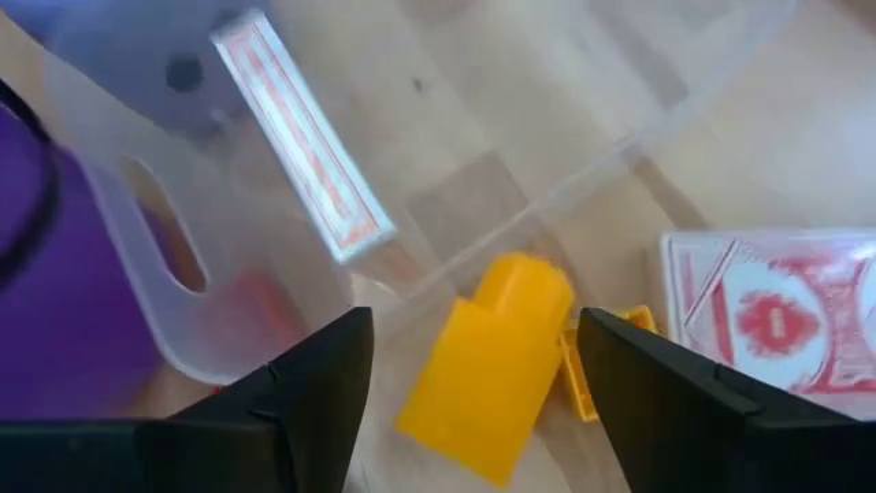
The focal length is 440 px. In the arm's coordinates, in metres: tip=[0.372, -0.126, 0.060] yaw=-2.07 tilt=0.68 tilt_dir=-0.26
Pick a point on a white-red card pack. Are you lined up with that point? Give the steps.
White-red card pack: at (771, 289)
Going straight down, the gripper lands at: (485, 332)
Offset right in the image ≈ 0.093 m
Offset up in the image ≈ 0.018 m
Image right, in the arm's axes = (cos(yaw), sin(yaw)) = (cos(-2.07), sin(-2.07)) = (-0.479, -0.878)
Image up, in the arm's axes = (-sin(yaw), cos(yaw)) = (0.878, -0.479)
Move = offset right * image right + offset up * image up = 0.093 * (-0.479, -0.878) + 0.018 * (0.878, -0.479) = (-0.029, -0.090) m
New position = tip + move = (0.372, -0.126) + (-0.029, -0.090) = (0.343, -0.216) m
Length of the move = sqrt((-0.029)^2 + (-0.090)^2) = 0.095 m
Lined up (within 0.02 m)? 0.095 >= 0.02, so no
